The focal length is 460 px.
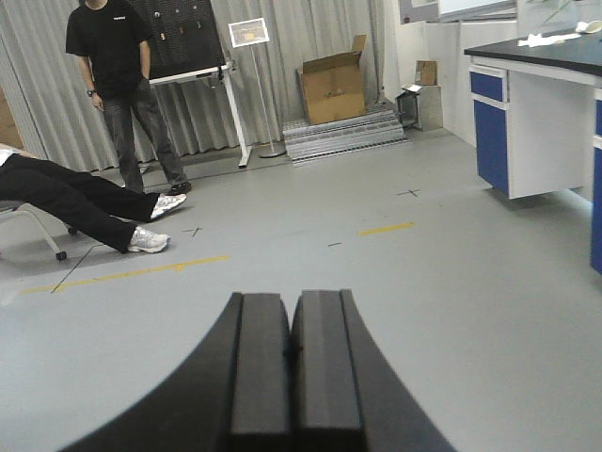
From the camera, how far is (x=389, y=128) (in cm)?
379.4

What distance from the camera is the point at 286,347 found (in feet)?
0.322

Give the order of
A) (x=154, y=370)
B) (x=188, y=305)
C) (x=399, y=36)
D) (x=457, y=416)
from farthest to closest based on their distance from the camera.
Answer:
(x=399, y=36) → (x=188, y=305) → (x=154, y=370) → (x=457, y=416)

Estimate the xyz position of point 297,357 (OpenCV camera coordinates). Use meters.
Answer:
(0.002, 0.031, 0.095)

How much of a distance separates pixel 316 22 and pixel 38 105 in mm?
2757

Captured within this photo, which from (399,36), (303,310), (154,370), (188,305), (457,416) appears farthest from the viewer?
(399,36)

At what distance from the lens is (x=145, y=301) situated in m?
2.091

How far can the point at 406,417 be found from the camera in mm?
77

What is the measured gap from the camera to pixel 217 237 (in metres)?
2.611

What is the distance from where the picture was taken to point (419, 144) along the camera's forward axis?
3.610 metres

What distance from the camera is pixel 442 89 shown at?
12.473ft

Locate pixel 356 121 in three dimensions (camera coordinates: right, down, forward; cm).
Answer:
(56.8, -71.1, 394.9)

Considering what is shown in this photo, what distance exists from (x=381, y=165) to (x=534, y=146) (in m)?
1.319

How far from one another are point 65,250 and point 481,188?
2.490 meters

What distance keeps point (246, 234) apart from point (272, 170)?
1182mm

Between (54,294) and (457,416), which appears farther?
(54,294)

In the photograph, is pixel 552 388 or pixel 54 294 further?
pixel 54 294

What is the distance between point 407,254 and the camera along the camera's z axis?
203.7 cm

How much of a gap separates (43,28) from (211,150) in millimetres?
1831

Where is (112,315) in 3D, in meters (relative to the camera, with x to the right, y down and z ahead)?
(-0.772, 0.484, 2.027)

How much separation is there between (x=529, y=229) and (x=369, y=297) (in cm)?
81.5

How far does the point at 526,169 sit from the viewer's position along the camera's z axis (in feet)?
6.921
